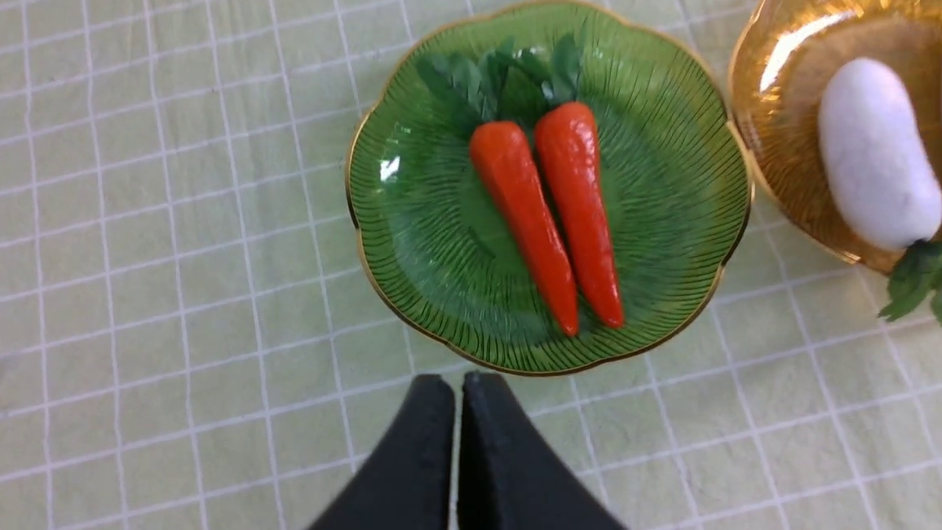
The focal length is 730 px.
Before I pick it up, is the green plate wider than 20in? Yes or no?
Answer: No.
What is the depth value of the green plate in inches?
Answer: About 19.0in.
